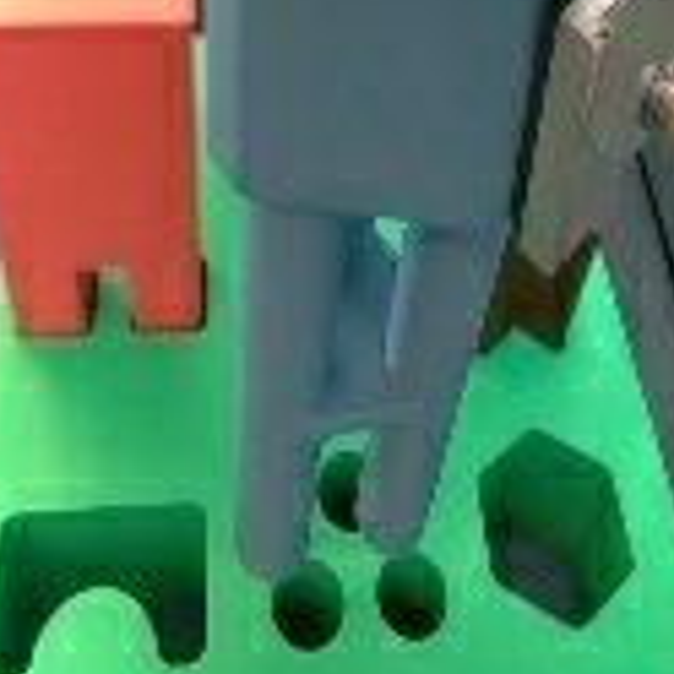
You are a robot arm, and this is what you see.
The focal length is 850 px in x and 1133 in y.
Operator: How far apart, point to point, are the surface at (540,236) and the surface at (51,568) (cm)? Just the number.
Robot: 20.8
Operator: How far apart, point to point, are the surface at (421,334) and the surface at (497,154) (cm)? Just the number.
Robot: 5.2
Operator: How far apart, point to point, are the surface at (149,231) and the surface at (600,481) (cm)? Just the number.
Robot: 16.6
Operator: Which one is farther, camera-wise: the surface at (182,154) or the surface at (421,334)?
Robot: surface at (182,154)
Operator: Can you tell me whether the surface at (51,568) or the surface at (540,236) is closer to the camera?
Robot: surface at (540,236)
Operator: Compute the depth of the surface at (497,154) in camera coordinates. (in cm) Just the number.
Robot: 13.0
